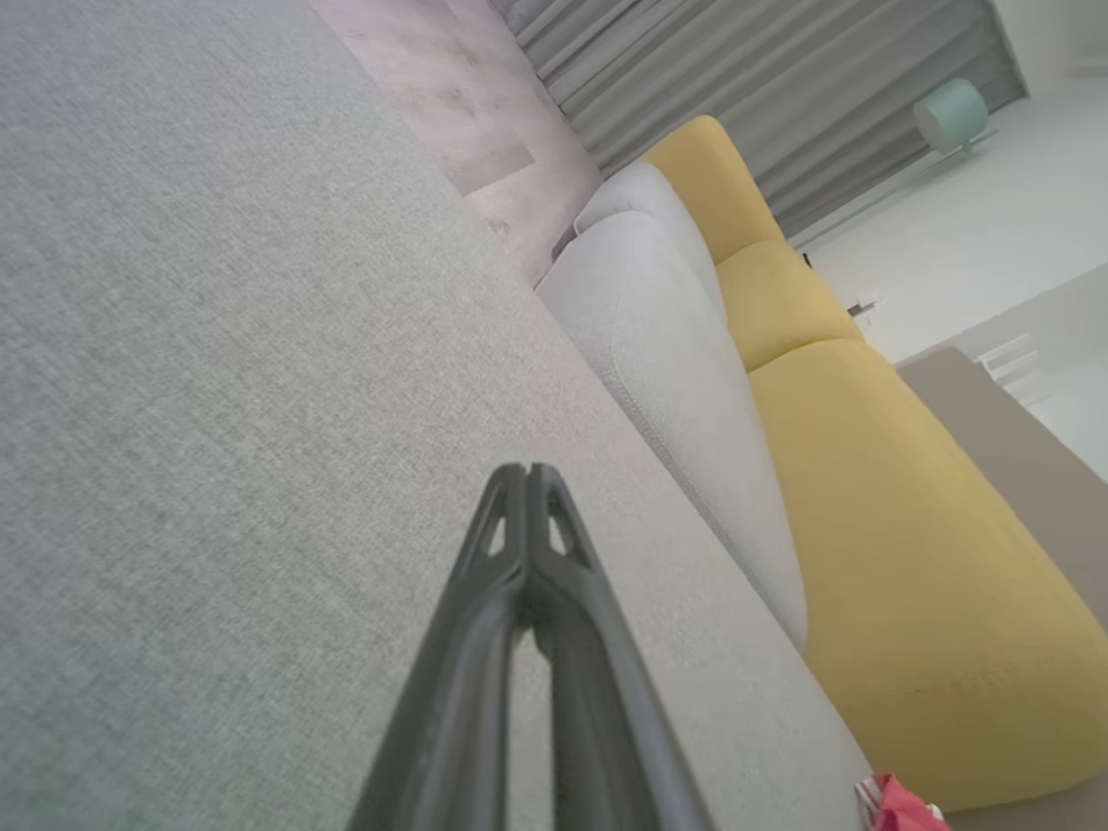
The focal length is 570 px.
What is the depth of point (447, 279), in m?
0.292
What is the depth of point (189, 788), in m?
0.115
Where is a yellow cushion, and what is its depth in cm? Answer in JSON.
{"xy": [960, 652], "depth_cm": 71.4}
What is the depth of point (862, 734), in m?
0.758
